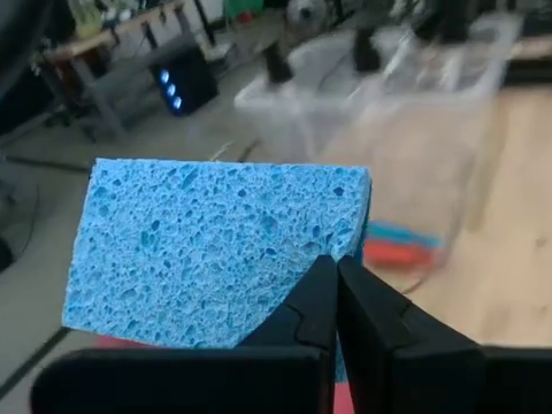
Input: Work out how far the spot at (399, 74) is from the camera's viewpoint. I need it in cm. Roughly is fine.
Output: 34 cm
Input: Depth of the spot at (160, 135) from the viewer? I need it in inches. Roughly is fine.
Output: 134 in
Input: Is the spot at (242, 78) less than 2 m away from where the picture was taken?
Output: Nope
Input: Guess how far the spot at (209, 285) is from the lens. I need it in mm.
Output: 126 mm
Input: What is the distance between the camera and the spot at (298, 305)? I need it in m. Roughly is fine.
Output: 0.07 m
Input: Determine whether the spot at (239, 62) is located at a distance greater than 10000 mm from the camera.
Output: Nope
